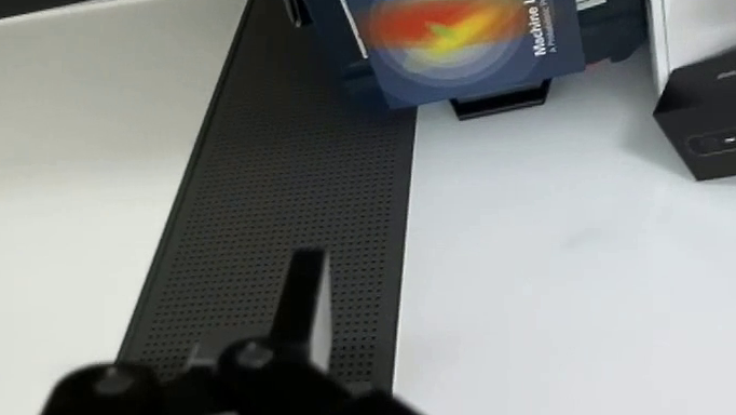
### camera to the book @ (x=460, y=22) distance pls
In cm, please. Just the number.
85.3

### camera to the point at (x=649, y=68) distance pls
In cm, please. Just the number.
97.4

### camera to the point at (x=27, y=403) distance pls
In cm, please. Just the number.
89.6

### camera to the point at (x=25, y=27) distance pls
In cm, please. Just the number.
147.9

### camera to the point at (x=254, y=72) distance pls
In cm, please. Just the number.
117.8

